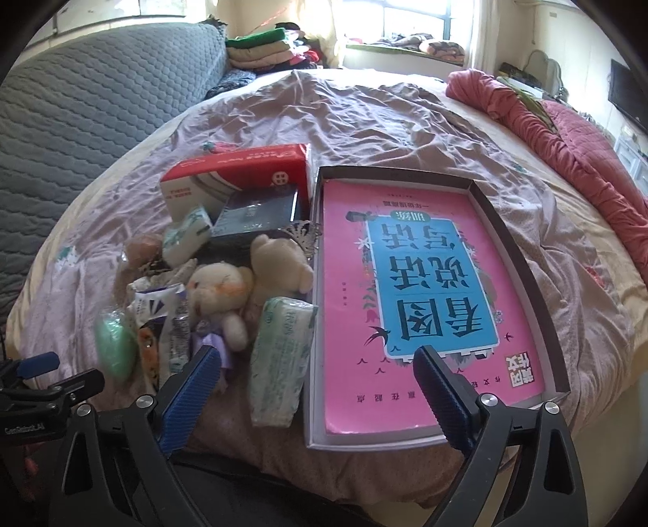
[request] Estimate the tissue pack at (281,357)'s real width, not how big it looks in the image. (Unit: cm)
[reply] Around 3.4 cm, I'd say.
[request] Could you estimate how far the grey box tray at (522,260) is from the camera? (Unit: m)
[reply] It's roughly 0.204 m from the lens.
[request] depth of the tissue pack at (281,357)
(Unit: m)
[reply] Estimated at 0.133 m.
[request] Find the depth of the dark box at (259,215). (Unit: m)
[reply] It's 0.207 m away.
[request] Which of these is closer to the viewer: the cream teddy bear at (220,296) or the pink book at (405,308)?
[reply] Closer: the cream teddy bear
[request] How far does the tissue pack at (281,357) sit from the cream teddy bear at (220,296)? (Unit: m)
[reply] I get 0.070 m.
